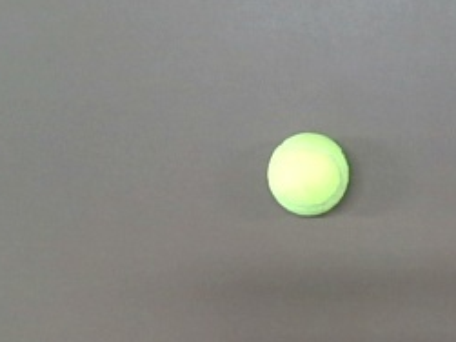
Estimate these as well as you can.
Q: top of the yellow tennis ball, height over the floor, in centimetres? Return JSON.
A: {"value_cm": 5}
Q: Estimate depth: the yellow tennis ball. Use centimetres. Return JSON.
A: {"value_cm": 55}
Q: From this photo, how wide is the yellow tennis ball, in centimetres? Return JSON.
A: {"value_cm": 6}
